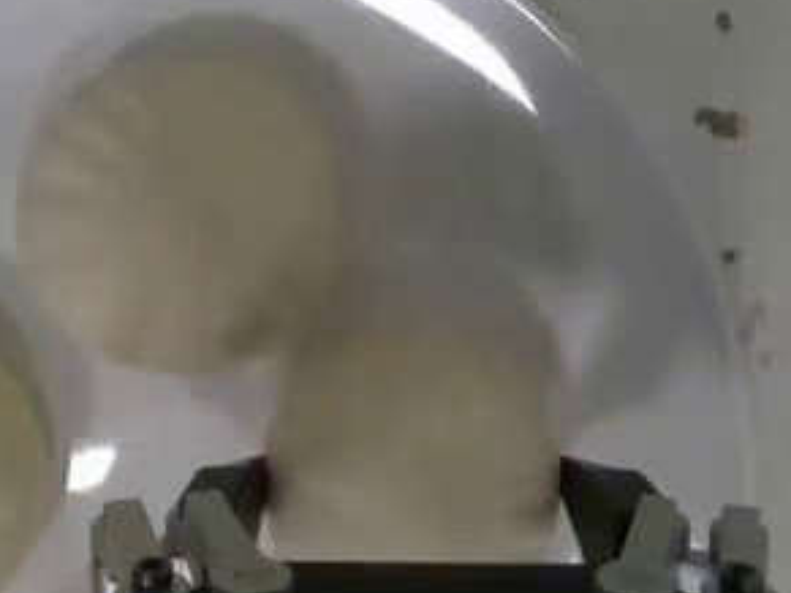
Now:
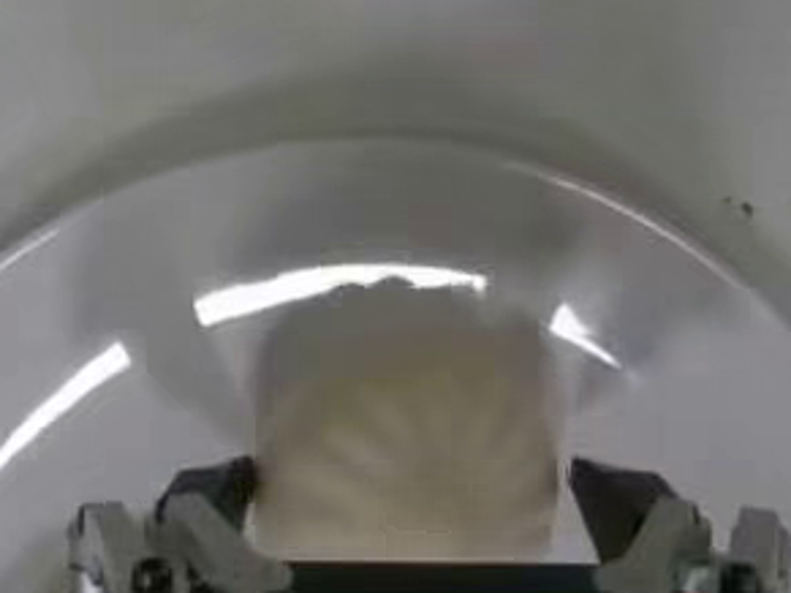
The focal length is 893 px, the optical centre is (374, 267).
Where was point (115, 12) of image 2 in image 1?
out of view
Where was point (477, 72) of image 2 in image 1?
out of view
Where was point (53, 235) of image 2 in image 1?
out of view
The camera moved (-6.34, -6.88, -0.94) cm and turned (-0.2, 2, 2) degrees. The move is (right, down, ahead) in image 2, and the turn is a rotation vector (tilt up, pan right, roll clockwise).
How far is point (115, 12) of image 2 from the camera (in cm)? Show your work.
Same point in image 1: out of view, so can't triangulate
Depth ≈ 24.0 cm
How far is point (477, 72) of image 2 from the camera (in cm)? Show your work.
Same point in image 1: out of view, so can't triangulate
Depth ≈ 25.3 cm
